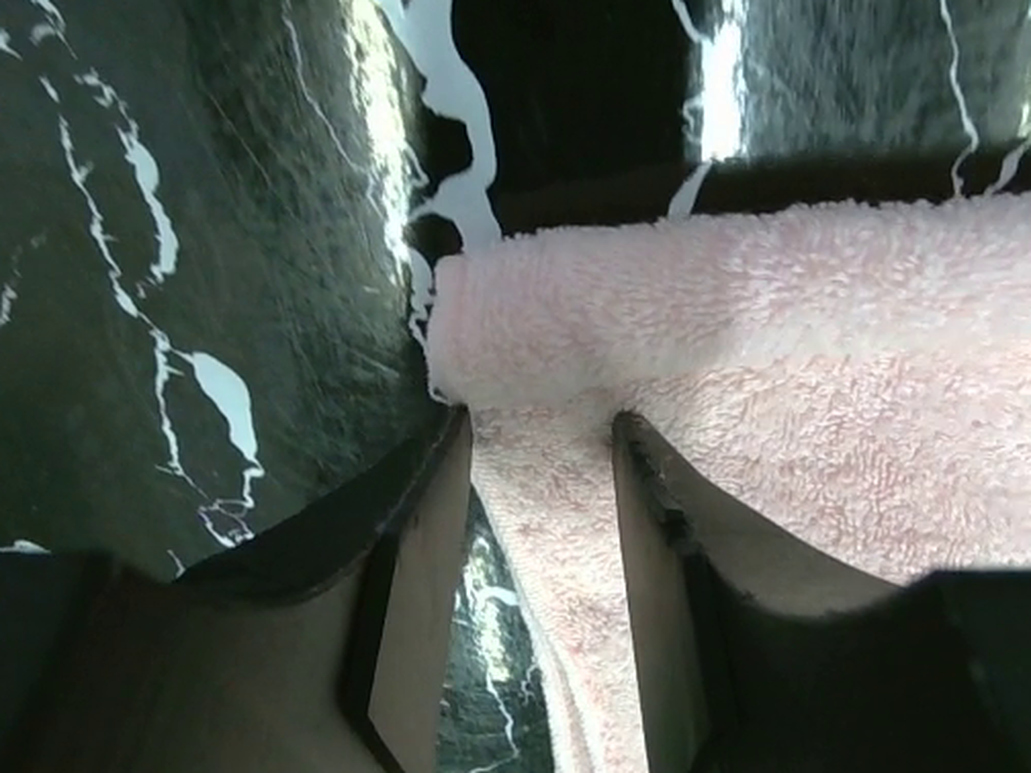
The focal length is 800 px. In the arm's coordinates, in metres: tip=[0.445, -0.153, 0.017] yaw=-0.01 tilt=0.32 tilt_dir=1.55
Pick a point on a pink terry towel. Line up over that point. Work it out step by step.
Pink terry towel: at (958, 383)
Spot straight below the gripper: (539, 424)
Gap right in the image ~ 0.075 m
Gap up in the image ~ 0.012 m
Image right, in the arm's axes = (cos(yaw), sin(yaw)) = (cos(-0.01), sin(-0.01)) = (1.000, -0.010)
Image up, in the arm's axes = (-sin(yaw), cos(yaw)) = (0.010, 1.000)
Move = gap right * image right + gap up * image up = 0.075 * (1.000, -0.010) + 0.012 * (0.010, 1.000) = (0.075, 0.011) m
New position = tip + move = (0.445, -0.153) + (0.075, 0.011) = (0.520, -0.142) m
Length of the move = sqrt(0.075**2 + 0.011**2) = 0.076 m
Lined up already (within 0.02 m)? 0.076 >= 0.02, so no
